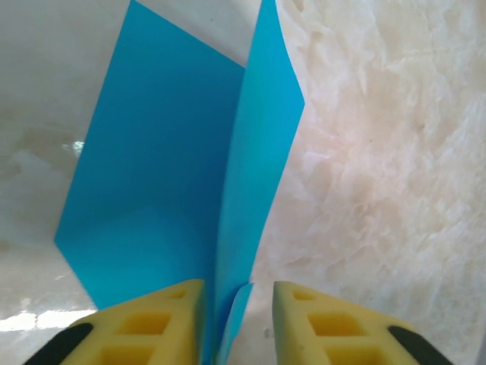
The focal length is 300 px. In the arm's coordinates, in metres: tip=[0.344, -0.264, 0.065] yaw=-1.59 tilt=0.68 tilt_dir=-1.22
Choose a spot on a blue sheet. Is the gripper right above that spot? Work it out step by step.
Blue sheet: at (164, 211)
Spot straight below the gripper: (174, 243)
Gap right in the image: about -0.004 m
Gap up in the image: about 0.016 m
Image right, in the arm's axes = (cos(yaw), sin(yaw)) = (cos(-1.59), sin(-1.59)) = (-0.019, -1.000)
Image up, in the arm's axes = (-sin(yaw), cos(yaw)) = (1.000, -0.019)
Move = gap right * image right + gap up * image up = -0.004 * (-0.019, -1.000) + 0.016 * (1.000, -0.019) = (0.016, 0.004) m
Target = tip + move = (0.344, -0.264) + (0.016, 0.004) = (0.360, -0.260) m
Distance to move = sqrt(0.016^2 + 0.004^2) = 0.016 m
Lined up (within 0.02 m)? 0.016 < 0.02, so yes
